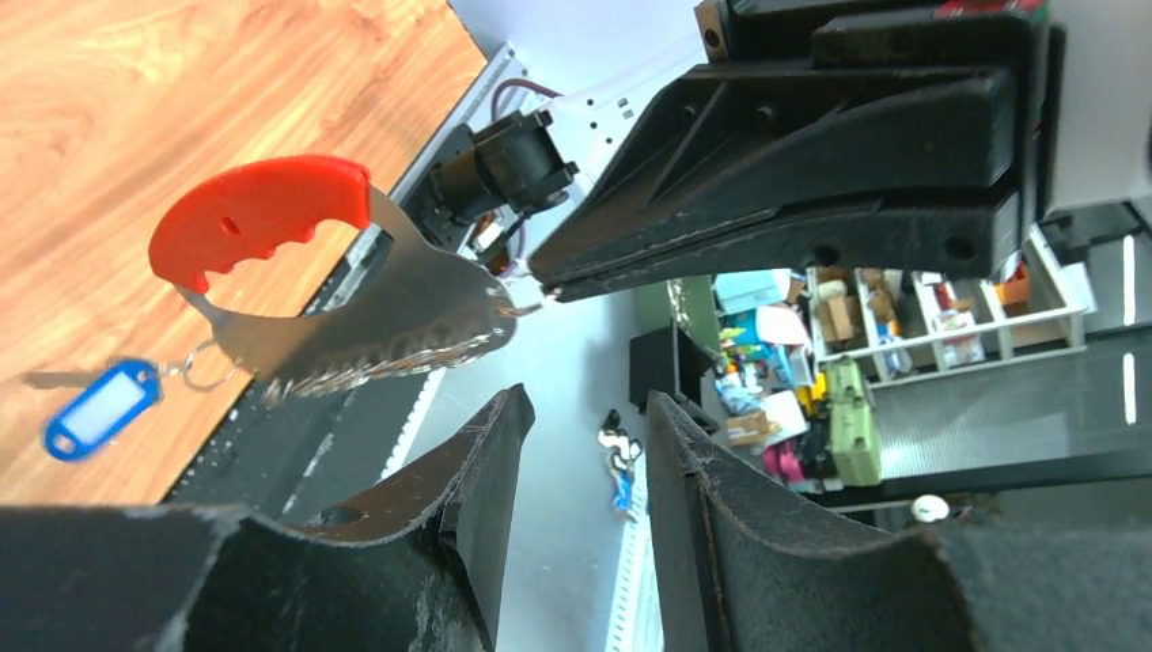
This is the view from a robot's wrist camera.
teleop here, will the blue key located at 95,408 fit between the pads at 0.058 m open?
yes
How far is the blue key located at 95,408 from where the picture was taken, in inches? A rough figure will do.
12 in
